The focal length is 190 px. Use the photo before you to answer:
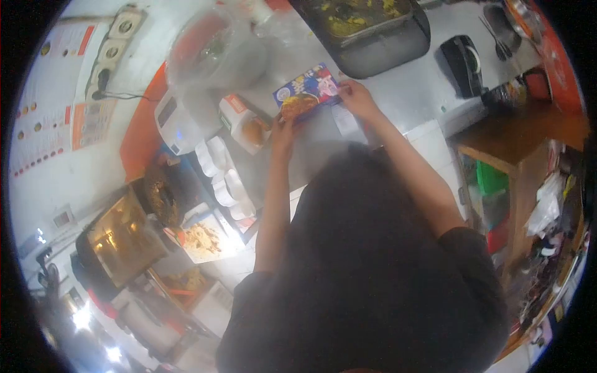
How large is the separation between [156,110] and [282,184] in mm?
564

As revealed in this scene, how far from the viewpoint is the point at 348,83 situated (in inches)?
17.16

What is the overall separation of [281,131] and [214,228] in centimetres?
62.0

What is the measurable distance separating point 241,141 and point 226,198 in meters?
0.201

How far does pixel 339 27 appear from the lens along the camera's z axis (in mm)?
431

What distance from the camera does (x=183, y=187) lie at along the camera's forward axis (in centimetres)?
79.8

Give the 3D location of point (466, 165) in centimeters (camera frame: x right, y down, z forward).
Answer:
(114.1, -11.6, 97.1)

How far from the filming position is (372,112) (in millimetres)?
375

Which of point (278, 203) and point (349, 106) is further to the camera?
point (278, 203)

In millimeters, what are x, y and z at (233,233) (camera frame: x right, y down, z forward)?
(-327, 243, 829)

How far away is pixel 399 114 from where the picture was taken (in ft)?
1.658

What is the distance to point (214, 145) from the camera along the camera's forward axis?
65.9 centimetres

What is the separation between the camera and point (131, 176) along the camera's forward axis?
803 mm

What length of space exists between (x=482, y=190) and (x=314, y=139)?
1127 mm

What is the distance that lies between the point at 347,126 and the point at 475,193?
116.7 cm

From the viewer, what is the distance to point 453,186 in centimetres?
129.0

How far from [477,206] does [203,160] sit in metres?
1.649

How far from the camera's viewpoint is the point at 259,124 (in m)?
0.583

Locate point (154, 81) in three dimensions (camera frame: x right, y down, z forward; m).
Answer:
(-0.575, -0.390, 0.494)
